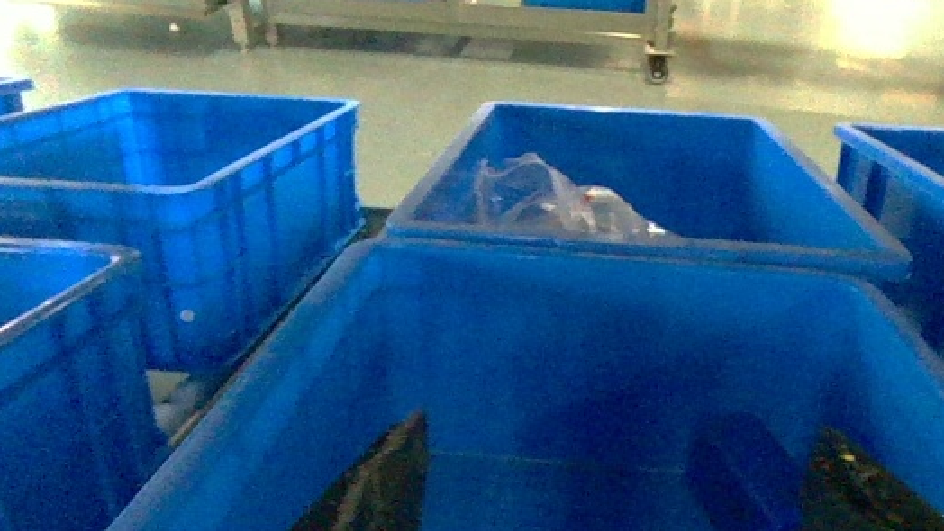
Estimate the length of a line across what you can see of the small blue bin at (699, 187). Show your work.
True size ≈ 35.4 cm
Endpoints: (435, 163), (853, 202)
Size in the image = √((853 − 435)² + (202 − 163)²) = 420 px
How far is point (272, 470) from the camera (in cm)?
31.6
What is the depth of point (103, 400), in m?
0.412
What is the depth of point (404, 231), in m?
0.487
